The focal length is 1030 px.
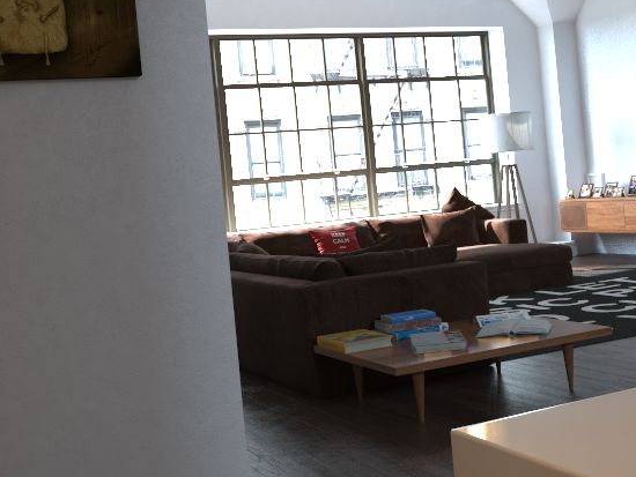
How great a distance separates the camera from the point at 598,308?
6891 mm

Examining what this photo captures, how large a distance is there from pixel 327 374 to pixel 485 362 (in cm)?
89

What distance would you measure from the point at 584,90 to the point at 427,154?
1.86 metres

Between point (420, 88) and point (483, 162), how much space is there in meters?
1.12

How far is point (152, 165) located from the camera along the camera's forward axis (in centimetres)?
260

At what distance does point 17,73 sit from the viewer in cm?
245

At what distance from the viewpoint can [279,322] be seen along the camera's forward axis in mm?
5210

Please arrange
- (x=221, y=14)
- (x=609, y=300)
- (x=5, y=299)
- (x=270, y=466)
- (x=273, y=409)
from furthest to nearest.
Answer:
(x=221, y=14) > (x=609, y=300) > (x=273, y=409) > (x=270, y=466) > (x=5, y=299)

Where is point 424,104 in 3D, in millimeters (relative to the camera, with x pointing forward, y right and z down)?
(10962, 1152, -1447)

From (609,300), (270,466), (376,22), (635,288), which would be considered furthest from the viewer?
(376,22)

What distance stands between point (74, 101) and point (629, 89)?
28.5ft

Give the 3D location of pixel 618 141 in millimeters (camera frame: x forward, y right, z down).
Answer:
(10500, 3145, -1016)

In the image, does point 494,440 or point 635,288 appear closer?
point 494,440

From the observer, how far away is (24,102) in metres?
2.48

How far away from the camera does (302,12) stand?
10.0 m

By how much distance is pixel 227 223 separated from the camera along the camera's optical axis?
10156mm

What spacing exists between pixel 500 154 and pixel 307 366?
22.2 feet

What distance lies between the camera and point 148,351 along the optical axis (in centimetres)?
261

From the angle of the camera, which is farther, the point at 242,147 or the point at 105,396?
the point at 242,147

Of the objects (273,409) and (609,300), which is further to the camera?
(609,300)

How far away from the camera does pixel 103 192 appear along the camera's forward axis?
256cm

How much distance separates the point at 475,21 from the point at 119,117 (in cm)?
875

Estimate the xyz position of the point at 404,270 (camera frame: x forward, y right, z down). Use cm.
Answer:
(519, 44, 16)
